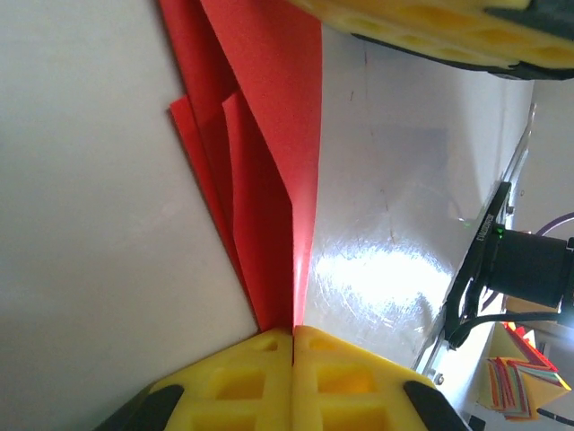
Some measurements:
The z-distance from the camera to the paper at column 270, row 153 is 73 millimeters.
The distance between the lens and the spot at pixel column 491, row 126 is 284 millimeters.
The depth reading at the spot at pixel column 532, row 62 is 69 millimeters.
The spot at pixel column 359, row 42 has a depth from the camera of 99 millimeters.
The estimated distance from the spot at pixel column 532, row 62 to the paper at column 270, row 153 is 55 millimeters.
